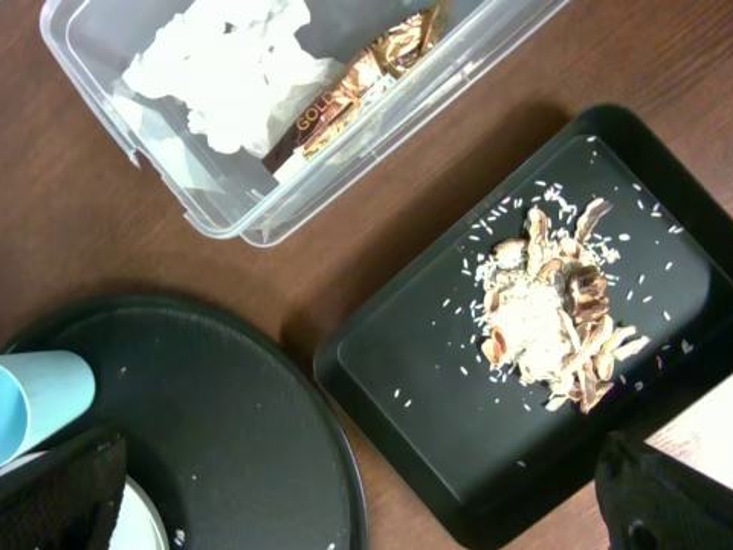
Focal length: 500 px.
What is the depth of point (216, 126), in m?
0.352
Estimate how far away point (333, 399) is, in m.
0.360
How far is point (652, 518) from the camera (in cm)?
7.7
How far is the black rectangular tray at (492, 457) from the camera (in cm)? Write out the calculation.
Real size ≈ 27.7 cm
Opposite edges: (399, 473), (711, 198)
Size in pixels = √((711 − 399)² + (473 − 198)²) = 416 px
Distance = focal length × real size / size in pixels = 500 × 27.7 / 416 = 33.3 cm
